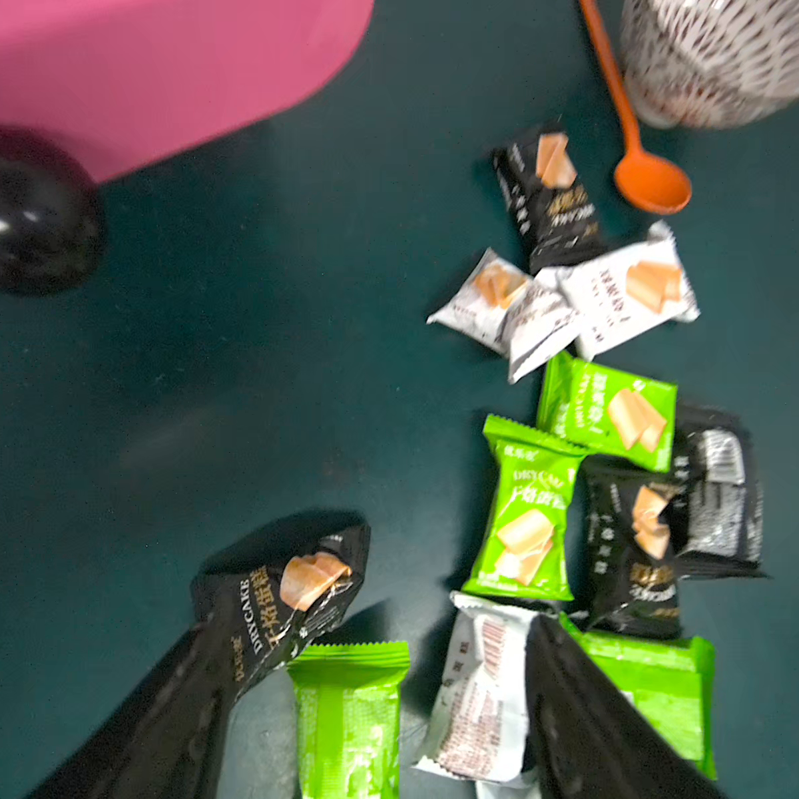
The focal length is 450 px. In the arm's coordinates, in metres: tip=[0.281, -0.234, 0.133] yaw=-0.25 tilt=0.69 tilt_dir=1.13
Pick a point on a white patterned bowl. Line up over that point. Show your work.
White patterned bowl: at (694, 81)
Spot straight below the gripper: (347, 567)
Gap right in the picture: about 0.172 m
Gap up in the picture: about 0.220 m
Picture right, in the arm's axes = (cos(yaw), sin(yaw)) = (cos(-0.25), sin(-0.25)) = (0.969, -0.247)
Picture up, in the arm's axes = (-sin(yaw), cos(yaw)) = (0.247, 0.969)
Move = gap right * picture right + gap up * picture up = 0.172 * (0.969, -0.247) + 0.220 * (0.247, 0.969) = (0.221, 0.171) m
New position = tip + move = (0.281, -0.234) + (0.221, 0.171) = (0.502, -0.063) m
Distance to move = sqrt(0.221^2 + 0.171^2) = 0.279 m
Lined up before the move (within 0.02 m)? 0.279 >= 0.02, so no
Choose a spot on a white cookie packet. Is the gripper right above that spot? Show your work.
White cookie packet: at (628, 289)
Spot straight below the gripper: (347, 567)
Gap right in the picture: about 0.151 m
Gap up in the picture: about 0.128 m
Picture right, in the arm's axes = (cos(yaw), sin(yaw)) = (cos(-0.25), sin(-0.25)) = (0.969, -0.247)
Picture up, in the arm's axes = (-sin(yaw), cos(yaw)) = (0.247, 0.969)
Move = gap right * picture right + gap up * picture up = 0.151 * (0.969, -0.247) + 0.128 * (0.247, 0.969) = (0.178, 0.087) m
New position = tip + move = (0.281, -0.234) + (0.178, 0.087) = (0.459, -0.147) m
Distance to move = sqrt(0.178^2 + 0.087^2) = 0.198 m
Lined up (within 0.02 m)? 0.198 >= 0.02, so no
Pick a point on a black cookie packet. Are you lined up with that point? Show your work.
Black cookie packet: at (716, 511)
Spot straight below the gripper: (347, 567)
Gap right in the picture: about 0.181 m
Gap up in the picture: about 0.019 m
Picture right, in the arm's axes = (cos(yaw), sin(yaw)) = (cos(-0.25), sin(-0.25)) = (0.969, -0.247)
Picture up, in the arm's axes = (-sin(yaw), cos(yaw)) = (0.247, 0.969)
Move = gap right * picture right + gap up * picture up = 0.181 * (0.969, -0.247) + 0.019 * (0.247, 0.969) = (0.180, -0.026) m
New position = tip + move = (0.281, -0.234) + (0.180, -0.026) = (0.461, -0.260) m
Distance to move = sqrt(0.180^2 + (-0.026)^2) = 0.182 m
Lined up (within 0.02 m)? 0.182 >= 0.02, so no
